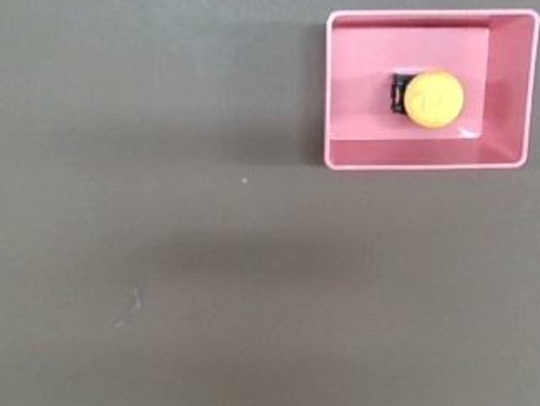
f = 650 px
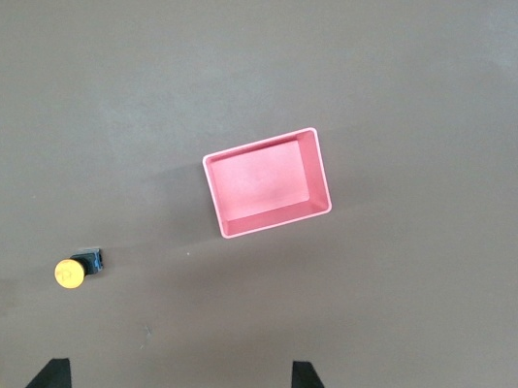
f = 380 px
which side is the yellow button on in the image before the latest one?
Right.
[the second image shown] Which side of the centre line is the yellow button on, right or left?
Left.
